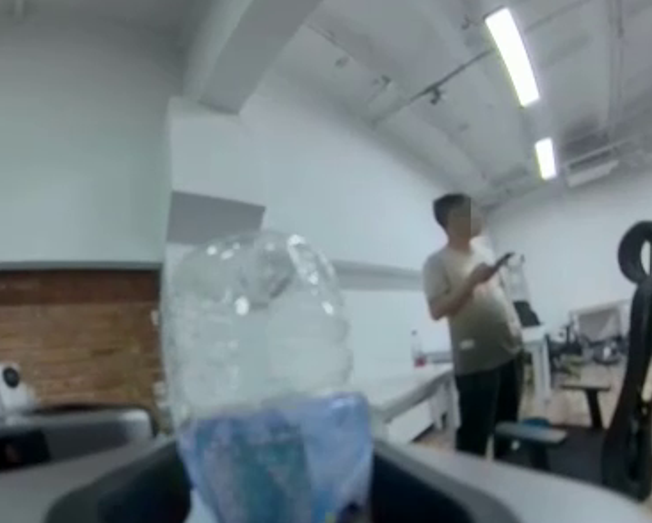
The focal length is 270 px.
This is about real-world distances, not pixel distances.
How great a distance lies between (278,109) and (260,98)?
0.148 meters

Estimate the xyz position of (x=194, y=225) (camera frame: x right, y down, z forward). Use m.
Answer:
(-0.499, -0.154, 0.961)

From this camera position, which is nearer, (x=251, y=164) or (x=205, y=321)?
(x=205, y=321)

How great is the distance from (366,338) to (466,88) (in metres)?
2.925

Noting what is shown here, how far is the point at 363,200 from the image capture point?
7.082 feet

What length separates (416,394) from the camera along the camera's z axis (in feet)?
3.520

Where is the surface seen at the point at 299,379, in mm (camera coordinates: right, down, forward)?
(-8, 41, 87)

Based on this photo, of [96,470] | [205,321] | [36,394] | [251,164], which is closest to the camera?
[96,470]

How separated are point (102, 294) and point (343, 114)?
2.513 metres

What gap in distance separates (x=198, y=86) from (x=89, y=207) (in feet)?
2.435

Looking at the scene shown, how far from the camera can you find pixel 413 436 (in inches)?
78.19

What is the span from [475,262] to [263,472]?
139.2 cm

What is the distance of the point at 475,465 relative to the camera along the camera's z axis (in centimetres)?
6.9

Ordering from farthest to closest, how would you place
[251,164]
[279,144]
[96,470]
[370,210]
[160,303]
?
[370,210] > [279,144] > [251,164] > [160,303] > [96,470]

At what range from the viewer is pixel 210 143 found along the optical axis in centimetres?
103.0

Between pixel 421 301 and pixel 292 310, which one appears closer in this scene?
pixel 292 310

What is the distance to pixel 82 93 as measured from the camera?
884mm

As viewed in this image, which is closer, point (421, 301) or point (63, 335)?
point (63, 335)

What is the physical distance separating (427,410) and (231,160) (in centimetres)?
252.8

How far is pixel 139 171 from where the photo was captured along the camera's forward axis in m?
0.985

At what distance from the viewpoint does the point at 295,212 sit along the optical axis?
1.560 m

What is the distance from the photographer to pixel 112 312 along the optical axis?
0.830 meters

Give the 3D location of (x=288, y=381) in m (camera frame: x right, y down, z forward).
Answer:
(-0.012, 0.041, 0.085)
